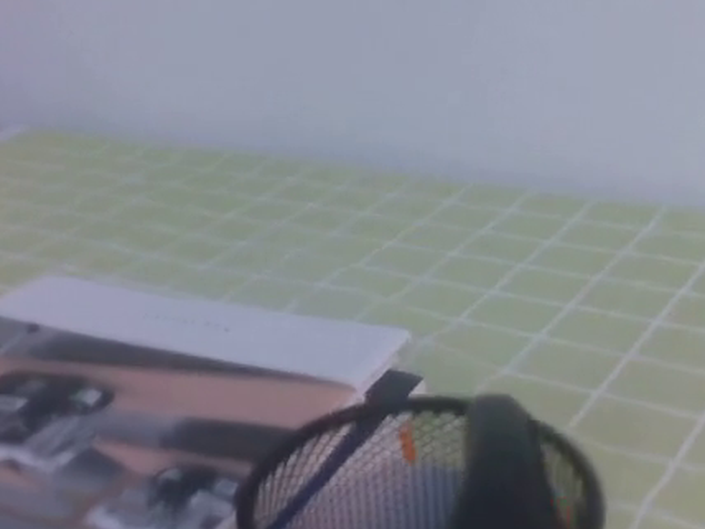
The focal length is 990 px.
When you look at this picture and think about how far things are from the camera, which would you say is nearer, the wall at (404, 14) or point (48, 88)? the wall at (404, 14)
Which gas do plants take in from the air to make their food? Carbon dioxide.
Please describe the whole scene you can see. A pale green surface with a grid of white lines stretches back to a plain pale wall. In the front left lies a flat item, like a book or box, with a white band and a dark and pinkish picture. Beside it is a round, dark mesh container with a few things in it, and the image is somewhat blurry.
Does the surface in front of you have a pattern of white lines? Yes, a white grid.
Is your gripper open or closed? It can't be told from this view.
